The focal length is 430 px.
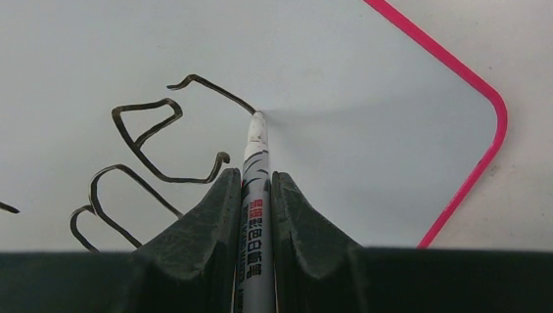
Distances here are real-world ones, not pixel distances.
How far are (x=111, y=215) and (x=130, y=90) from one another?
58 mm

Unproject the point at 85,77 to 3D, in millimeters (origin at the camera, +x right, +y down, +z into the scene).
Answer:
(-76, -31, 165)

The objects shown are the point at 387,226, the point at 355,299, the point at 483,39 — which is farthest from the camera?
the point at 483,39

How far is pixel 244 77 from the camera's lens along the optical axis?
181mm

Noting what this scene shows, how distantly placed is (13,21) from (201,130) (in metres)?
0.083

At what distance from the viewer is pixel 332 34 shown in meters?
0.184

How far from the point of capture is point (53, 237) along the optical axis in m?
0.187

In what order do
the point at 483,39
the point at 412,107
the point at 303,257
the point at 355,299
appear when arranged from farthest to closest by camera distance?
the point at 483,39 > the point at 412,107 > the point at 303,257 > the point at 355,299

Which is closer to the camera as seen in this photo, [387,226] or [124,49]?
[124,49]

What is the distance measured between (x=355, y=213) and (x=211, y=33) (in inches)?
4.54

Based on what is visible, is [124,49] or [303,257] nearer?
[303,257]

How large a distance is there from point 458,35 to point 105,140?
0.694 feet

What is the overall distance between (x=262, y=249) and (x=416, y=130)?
0.447ft

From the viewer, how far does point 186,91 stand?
177 millimetres

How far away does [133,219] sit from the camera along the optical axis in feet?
0.633

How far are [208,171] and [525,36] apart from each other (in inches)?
7.76

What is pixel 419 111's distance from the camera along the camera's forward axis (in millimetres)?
209

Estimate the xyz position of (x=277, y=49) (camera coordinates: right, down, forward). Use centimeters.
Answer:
(0.0, -4.6, 18.0)

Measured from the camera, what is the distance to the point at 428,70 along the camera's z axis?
0.203m

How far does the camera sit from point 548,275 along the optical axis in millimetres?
33

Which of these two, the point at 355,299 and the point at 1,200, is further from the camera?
the point at 1,200

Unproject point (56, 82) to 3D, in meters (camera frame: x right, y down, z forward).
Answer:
(-0.087, -0.029, 0.163)

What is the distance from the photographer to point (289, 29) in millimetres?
178
